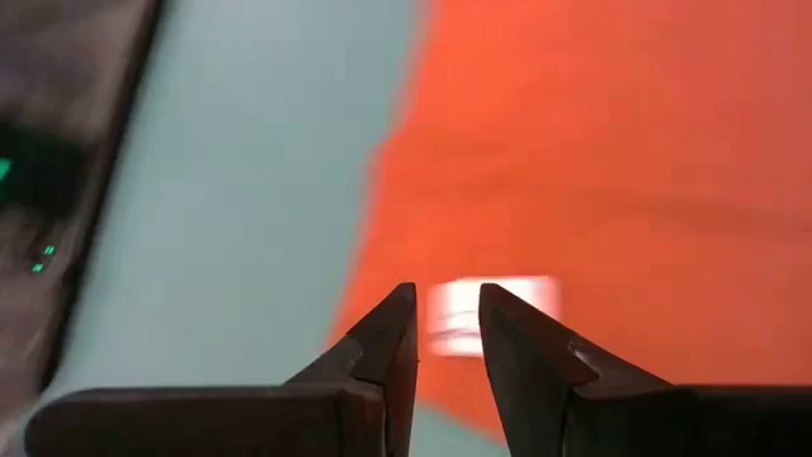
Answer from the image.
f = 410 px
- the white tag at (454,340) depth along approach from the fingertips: 2.9 inches
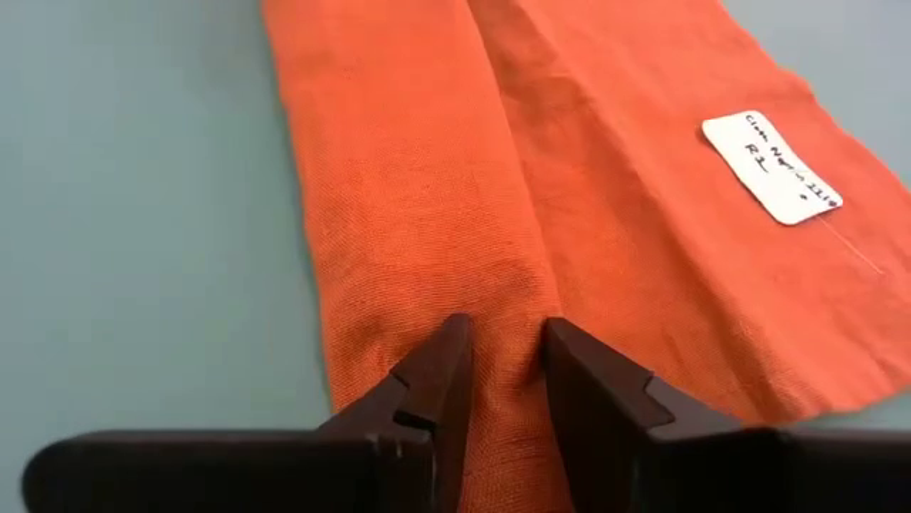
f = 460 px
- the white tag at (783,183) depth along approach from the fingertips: 2.5 inches
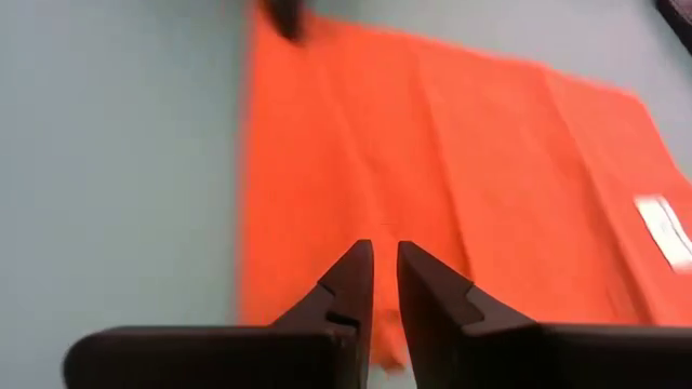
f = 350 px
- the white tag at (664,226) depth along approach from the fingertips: 6.1 inches
